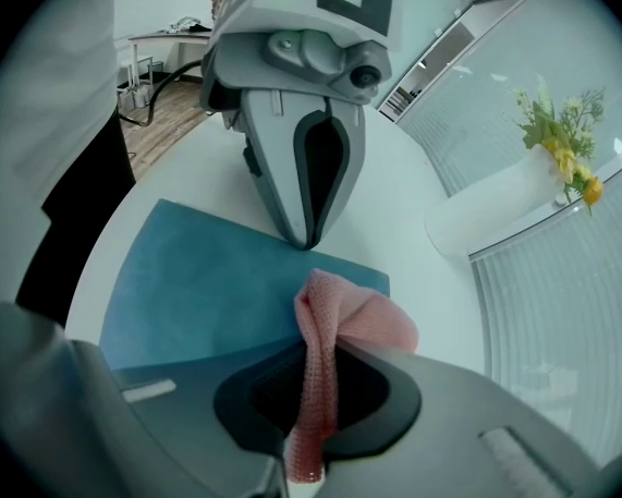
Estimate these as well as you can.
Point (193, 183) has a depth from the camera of 0.126 meters.
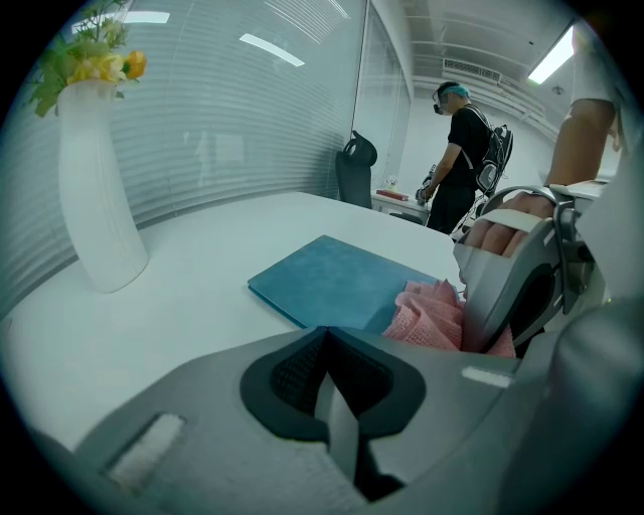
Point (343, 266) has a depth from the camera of 0.198 meters.
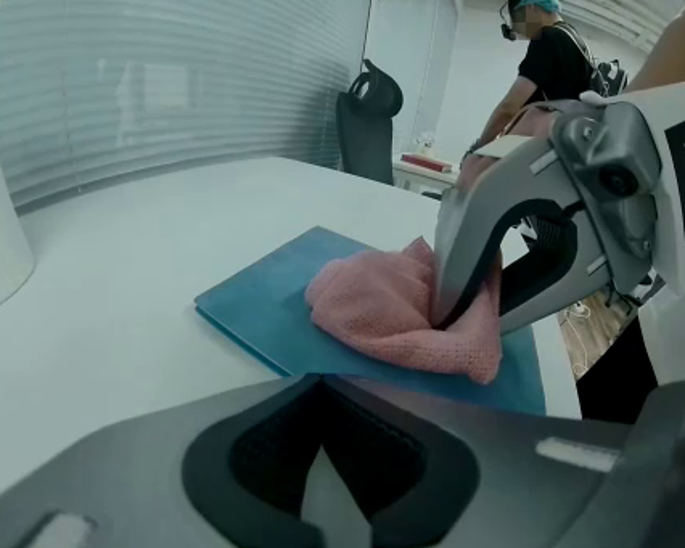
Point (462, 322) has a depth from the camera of 0.124 meters.
